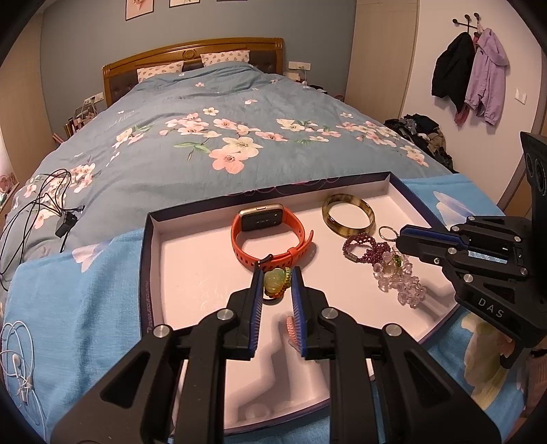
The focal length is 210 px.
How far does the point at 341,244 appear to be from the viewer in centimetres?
20.0

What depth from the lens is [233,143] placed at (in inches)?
17.76

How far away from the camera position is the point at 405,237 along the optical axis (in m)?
0.142

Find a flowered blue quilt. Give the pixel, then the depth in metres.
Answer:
(222, 136), 0.472 metres

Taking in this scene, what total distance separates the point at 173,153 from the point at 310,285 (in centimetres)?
38.4

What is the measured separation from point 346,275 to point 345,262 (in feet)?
0.045

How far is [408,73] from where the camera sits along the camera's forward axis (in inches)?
48.89

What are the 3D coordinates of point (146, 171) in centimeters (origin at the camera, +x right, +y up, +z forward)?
(-25.7, 9.8, 35.5)

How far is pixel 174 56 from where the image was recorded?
130.2 cm

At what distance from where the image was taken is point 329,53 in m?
1.757

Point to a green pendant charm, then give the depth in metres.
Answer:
(275, 285), 0.121 metres

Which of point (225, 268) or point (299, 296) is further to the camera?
point (225, 268)

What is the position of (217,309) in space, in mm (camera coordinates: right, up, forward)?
(-45, -69, 149)

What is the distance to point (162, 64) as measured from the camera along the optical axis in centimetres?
129.1

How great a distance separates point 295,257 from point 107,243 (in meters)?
0.205

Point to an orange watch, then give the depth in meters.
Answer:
[269,232], 0.205 meters

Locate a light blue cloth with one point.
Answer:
(75, 290)

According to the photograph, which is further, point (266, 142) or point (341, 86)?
point (341, 86)

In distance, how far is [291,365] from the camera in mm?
122

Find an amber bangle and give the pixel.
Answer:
(348,213)

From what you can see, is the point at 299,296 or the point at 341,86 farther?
the point at 341,86

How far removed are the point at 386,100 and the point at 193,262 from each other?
2.225 m
